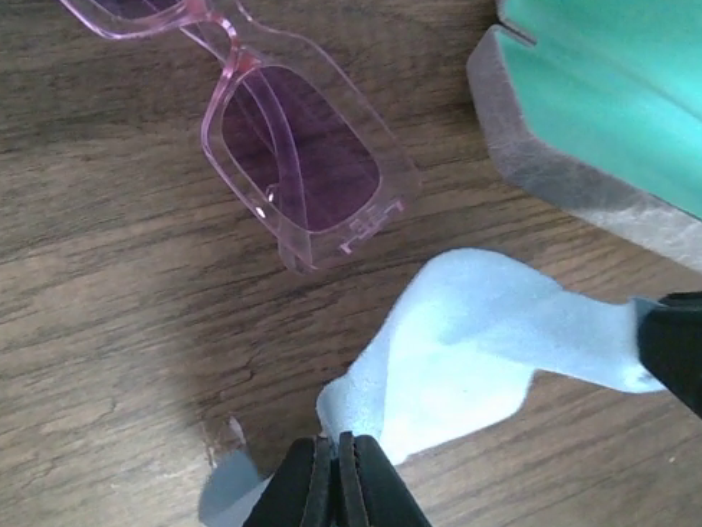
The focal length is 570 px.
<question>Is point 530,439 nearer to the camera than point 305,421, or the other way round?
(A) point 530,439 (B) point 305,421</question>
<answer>(B)</answer>
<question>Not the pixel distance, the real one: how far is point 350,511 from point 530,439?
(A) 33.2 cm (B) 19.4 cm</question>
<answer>(B)</answer>
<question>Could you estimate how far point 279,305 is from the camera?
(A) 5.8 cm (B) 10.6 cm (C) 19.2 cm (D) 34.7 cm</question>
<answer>(C)</answer>
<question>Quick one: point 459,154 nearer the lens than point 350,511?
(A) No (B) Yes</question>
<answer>(A)</answer>
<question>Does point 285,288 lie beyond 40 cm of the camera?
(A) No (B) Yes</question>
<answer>(A)</answer>
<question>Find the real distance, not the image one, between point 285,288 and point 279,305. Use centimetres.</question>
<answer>0.6 cm.</answer>
